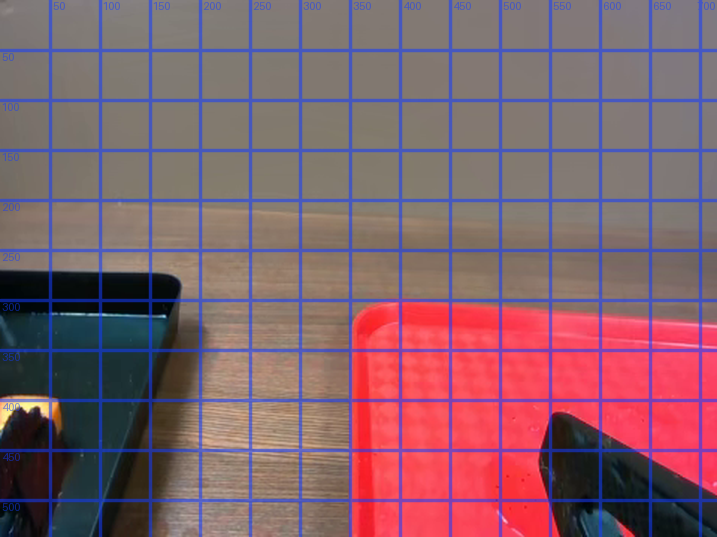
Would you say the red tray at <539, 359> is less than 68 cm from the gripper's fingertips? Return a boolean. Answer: True
